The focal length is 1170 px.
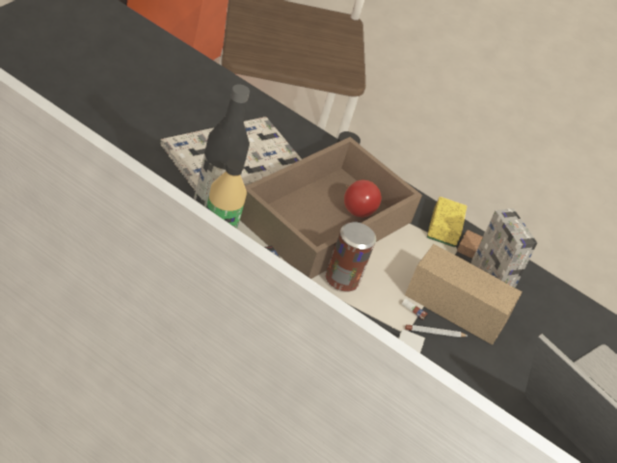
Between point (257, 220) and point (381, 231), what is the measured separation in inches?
9.64

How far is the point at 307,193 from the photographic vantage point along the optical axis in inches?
91.24

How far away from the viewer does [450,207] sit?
2.329 m

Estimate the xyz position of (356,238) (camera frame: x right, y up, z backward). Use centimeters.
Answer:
(8.5, -1.3, -207.3)

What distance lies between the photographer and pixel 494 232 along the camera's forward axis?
7.063ft

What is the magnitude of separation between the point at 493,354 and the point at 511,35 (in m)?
2.944

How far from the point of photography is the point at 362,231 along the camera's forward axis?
2092mm

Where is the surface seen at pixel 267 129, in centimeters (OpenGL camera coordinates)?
(-8.5, 21.1, -242.2)

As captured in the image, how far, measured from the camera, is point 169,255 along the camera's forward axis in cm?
164.3

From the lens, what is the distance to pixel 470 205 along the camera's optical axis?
3.951m

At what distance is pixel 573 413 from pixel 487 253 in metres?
0.369

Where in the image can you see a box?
[462, 293]

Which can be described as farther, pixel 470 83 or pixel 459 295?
pixel 470 83

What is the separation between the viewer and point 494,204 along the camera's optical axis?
3.988m

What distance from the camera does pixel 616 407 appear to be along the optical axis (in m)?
1.805

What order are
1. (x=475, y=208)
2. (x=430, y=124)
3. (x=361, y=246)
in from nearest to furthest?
(x=361, y=246) → (x=475, y=208) → (x=430, y=124)

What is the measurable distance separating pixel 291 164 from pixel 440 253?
0.339m

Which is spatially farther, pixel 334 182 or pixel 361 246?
pixel 334 182
